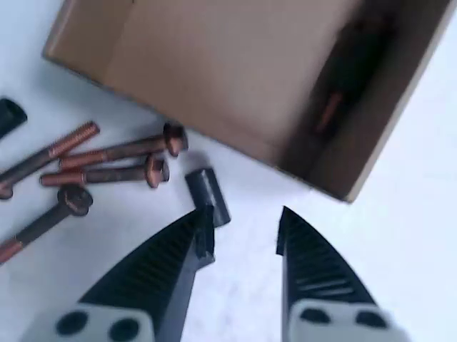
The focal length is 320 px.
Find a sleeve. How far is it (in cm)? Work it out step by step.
Location: (208, 194)
Edge pixels: (197, 169), (218, 227)
Apparent span = √((218 − 197)² + (227 − 169)²) = 62 px
Actual span ≈ 3.4 cm
Depth = focal length × actual span ÷ apparent span = 320 × 3.4 ÷ 62 = 17.5 cm
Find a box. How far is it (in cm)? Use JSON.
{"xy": [207, 78], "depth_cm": 18.9}
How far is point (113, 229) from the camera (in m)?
0.197
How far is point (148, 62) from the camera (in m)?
0.189
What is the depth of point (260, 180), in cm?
19.5
